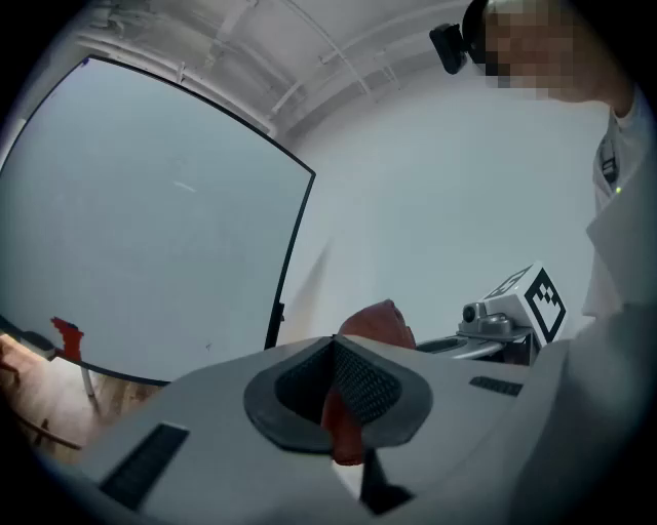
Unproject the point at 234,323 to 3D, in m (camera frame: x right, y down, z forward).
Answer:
(-0.307, 0.199, 0.434)

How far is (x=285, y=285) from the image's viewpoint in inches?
39.92

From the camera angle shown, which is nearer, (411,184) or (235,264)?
(235,264)

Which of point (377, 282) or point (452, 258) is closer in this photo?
point (452, 258)

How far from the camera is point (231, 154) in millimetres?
400

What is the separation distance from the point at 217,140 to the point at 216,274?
43.3cm

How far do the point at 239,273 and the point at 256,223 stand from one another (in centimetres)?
17.5

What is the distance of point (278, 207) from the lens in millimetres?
542

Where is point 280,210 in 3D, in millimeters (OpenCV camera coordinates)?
(-183, -192, 549)

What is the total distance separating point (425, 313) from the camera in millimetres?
522

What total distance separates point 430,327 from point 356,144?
135.6cm

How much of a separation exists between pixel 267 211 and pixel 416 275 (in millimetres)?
622

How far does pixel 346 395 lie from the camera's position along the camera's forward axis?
0.08m

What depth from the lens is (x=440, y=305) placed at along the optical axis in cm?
49.8

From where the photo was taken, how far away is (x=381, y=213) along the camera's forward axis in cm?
76.1

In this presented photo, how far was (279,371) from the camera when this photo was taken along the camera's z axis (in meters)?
0.06

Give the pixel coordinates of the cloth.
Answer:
(342, 423)
